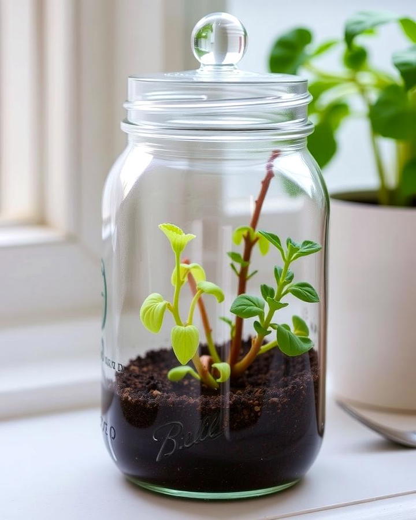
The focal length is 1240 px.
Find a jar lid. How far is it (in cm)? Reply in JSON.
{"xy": [217, 91], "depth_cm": 51.0}
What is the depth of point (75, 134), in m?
0.656
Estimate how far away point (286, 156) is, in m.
0.538
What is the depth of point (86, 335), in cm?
66.4
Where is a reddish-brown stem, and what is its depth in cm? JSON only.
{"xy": [247, 257], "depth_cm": 55.7}
